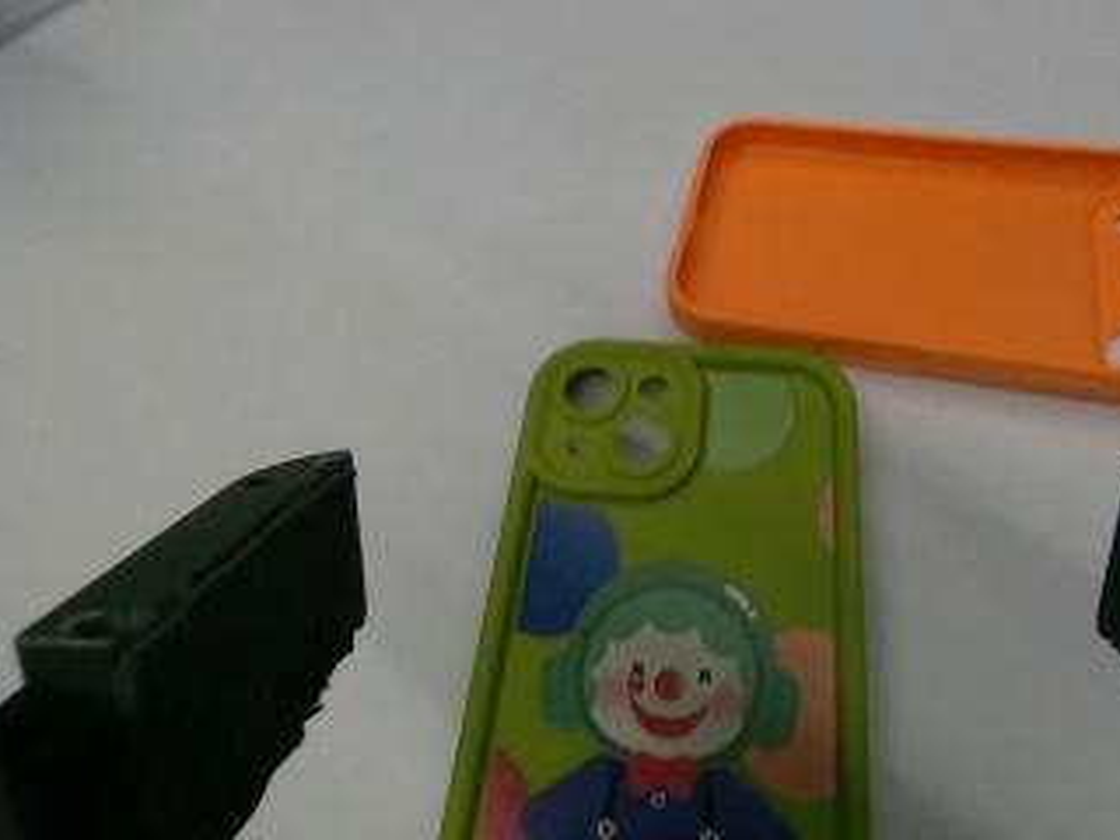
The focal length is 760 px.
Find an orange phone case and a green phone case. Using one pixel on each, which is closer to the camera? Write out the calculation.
Orange phone case: at (999, 264), depth ≈ 19.9 cm
Green phone case: at (684, 579), depth ≈ 15.5 cm
Compare the depths: 15.5 < 19.9
Answer: green phone case
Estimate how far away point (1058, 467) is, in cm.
17.1
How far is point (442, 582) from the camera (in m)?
0.170
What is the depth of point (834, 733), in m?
0.139
